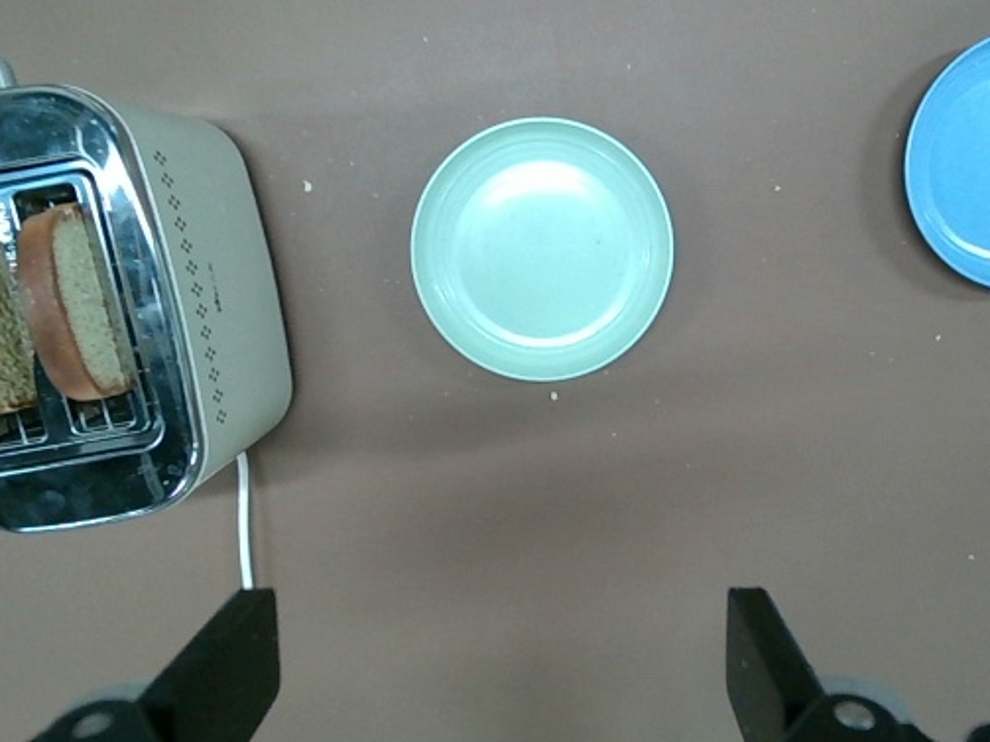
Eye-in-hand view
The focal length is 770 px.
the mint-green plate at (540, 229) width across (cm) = 19.8
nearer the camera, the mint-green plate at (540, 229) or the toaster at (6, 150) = toaster
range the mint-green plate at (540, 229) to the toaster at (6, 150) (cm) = 34.1
